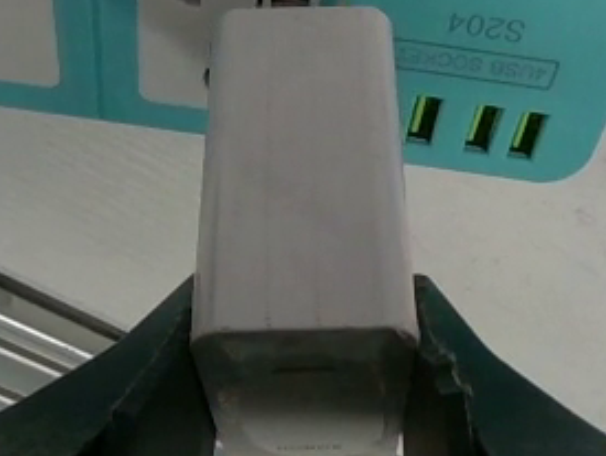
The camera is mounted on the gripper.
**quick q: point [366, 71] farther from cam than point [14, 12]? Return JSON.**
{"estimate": false}

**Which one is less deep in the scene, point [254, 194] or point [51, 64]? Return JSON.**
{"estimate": "point [254, 194]"}

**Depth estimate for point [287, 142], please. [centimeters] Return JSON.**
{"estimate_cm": 12.1}

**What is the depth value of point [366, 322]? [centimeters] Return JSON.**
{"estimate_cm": 10.6}

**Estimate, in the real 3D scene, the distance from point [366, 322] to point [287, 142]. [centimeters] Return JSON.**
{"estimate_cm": 3.0}

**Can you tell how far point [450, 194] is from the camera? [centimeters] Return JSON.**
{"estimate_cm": 23.2}

